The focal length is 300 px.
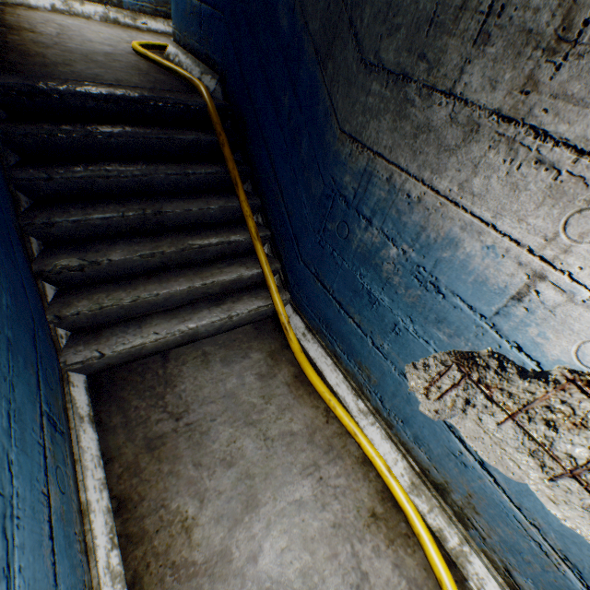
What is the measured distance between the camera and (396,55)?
1.35 m

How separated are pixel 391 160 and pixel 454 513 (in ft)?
6.67

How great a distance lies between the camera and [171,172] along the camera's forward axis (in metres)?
2.36

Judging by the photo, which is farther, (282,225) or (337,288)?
(282,225)

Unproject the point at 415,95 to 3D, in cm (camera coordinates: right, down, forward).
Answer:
(54, -90, 133)

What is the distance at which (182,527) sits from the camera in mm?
1560

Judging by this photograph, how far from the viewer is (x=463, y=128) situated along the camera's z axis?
3.94ft

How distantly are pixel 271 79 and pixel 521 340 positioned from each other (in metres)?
2.27

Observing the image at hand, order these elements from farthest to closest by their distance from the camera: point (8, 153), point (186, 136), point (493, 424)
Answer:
1. point (186, 136)
2. point (8, 153)
3. point (493, 424)

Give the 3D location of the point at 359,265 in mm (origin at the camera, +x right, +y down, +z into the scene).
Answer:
(407, -190, 1875)

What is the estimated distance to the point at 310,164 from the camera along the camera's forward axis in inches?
79.7

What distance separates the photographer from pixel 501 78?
1058 millimetres

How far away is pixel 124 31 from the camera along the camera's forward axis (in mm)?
4152

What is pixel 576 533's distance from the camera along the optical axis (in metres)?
1.22

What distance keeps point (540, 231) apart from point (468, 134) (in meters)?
0.48

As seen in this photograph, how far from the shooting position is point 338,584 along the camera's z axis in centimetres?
154

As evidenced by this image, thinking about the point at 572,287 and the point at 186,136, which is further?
the point at 186,136

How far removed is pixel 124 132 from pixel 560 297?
2833 mm

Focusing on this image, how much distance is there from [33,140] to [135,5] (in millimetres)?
4208

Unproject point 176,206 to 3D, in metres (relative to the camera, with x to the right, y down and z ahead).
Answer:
(-0.94, -0.70, 2.33)

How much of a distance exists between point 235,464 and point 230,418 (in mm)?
287

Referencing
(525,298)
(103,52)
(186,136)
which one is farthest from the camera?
(103,52)

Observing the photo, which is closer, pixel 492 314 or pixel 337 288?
pixel 492 314
